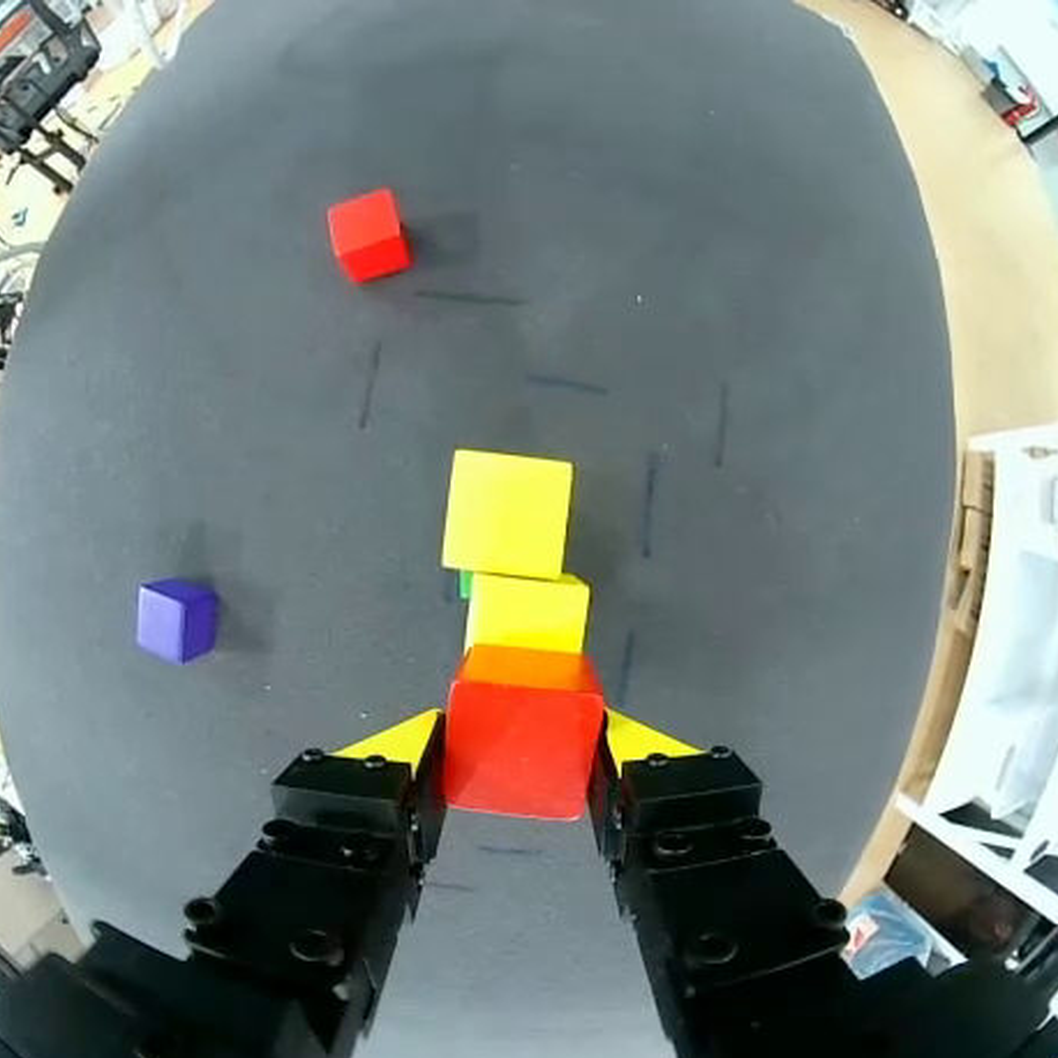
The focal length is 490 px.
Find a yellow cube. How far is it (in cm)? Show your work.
Pixel: (507, 497)
Edge pixels: (500, 574), (514, 455)
Apparent span = sqrt((514 - 500)^2 + (574 - 455)^2) = 120 px
Physical span: about 3.0 cm
Depth = focal length * physical span / apparent span = 490 * 3.0 / 120 = 12.2 cm
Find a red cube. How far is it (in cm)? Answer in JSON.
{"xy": [368, 241], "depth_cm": 17.2}
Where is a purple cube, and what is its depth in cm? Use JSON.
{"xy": [179, 611], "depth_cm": 17.1}
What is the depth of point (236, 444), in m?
0.200
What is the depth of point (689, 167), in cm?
20.3
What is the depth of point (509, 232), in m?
0.202
